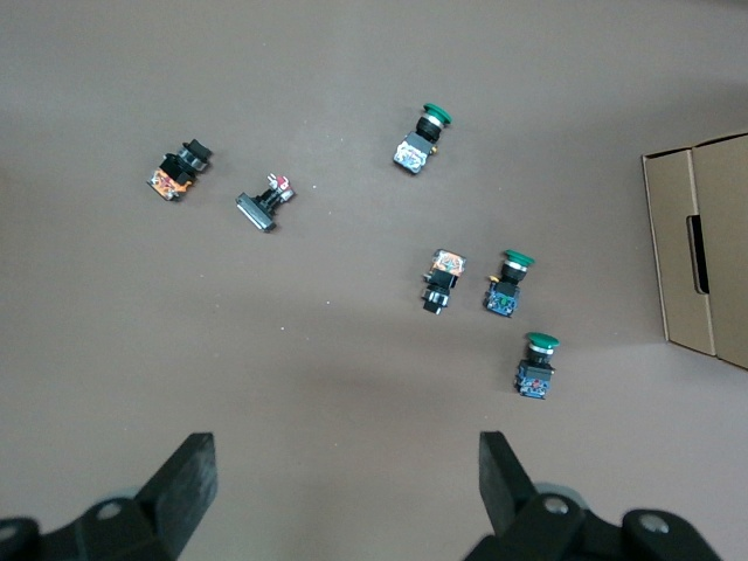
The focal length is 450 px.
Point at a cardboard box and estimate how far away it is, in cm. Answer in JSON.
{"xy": [697, 184], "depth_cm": 47.4}
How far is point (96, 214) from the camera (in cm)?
56.3
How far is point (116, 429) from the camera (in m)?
0.60
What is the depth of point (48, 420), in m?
0.59
